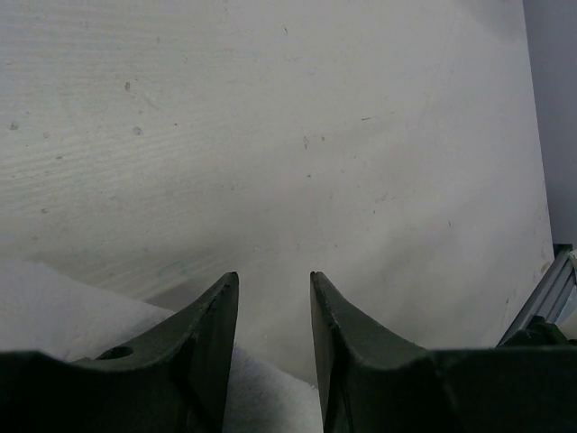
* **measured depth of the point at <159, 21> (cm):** 15.7
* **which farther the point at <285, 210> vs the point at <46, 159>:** point at <285, 210>
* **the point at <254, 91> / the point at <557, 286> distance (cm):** 57.3
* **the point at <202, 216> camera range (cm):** 16.8
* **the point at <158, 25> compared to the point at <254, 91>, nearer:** point at <158, 25>
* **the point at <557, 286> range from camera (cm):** 53.3
